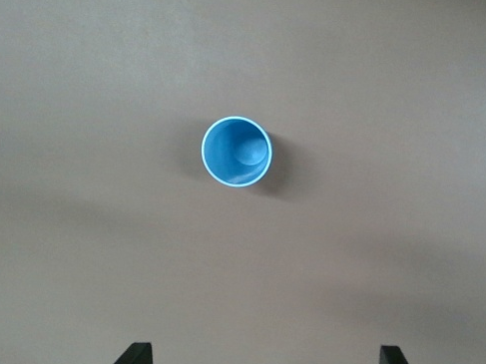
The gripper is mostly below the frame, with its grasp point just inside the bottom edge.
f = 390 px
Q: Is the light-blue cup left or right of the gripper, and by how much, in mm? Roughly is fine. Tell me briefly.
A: 66 millimeters left, more or less.
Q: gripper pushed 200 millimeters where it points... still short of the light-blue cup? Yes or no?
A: yes
